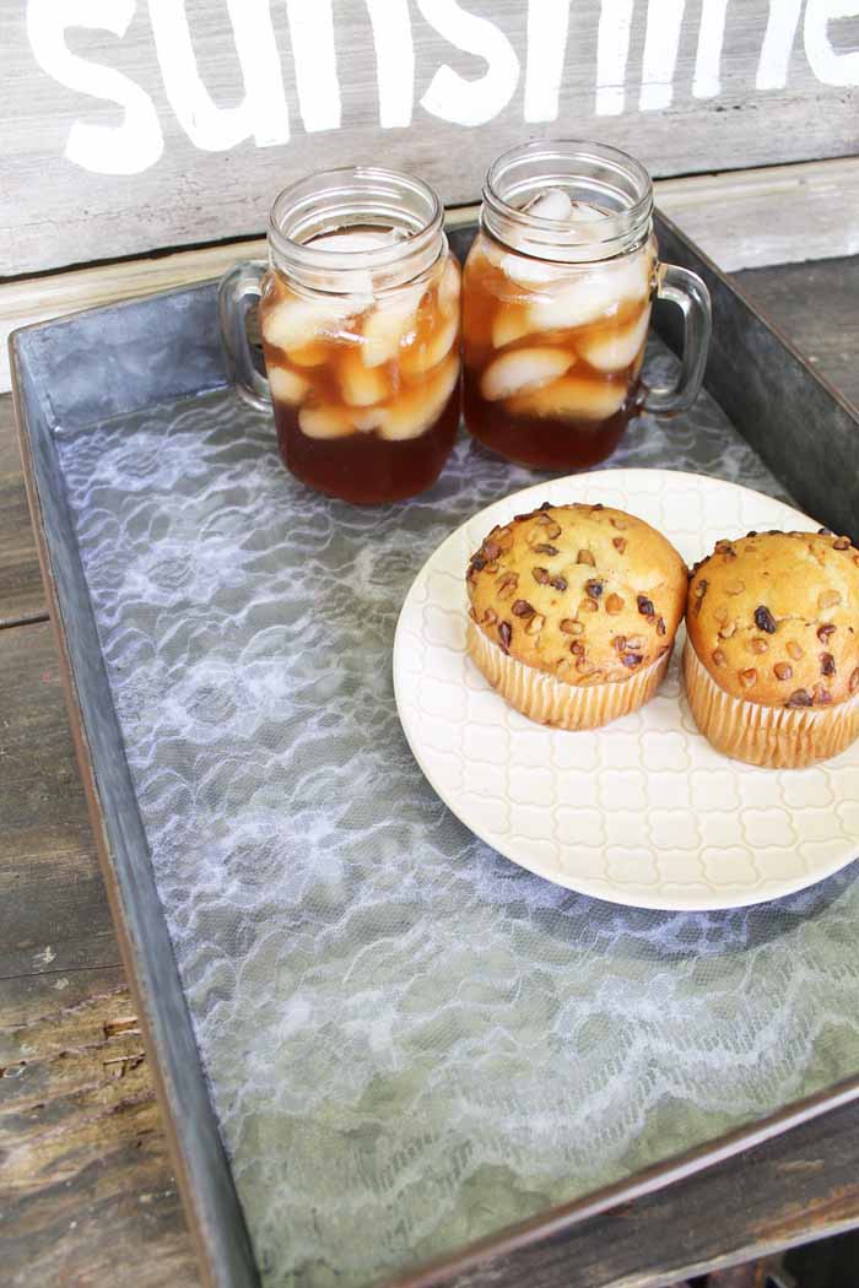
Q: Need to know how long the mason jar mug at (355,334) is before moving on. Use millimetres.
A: Approximately 129 millimetres.
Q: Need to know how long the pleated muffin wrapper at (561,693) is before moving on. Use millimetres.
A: Approximately 62 millimetres.
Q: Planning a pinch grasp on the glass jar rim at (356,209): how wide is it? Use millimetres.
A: Probably around 68 millimetres.
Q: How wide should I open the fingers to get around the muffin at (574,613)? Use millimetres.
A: 78 millimetres, roughly.
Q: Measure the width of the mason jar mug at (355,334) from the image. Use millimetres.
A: 90 millimetres wide.
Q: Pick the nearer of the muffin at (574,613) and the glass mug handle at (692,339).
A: Should be the muffin.
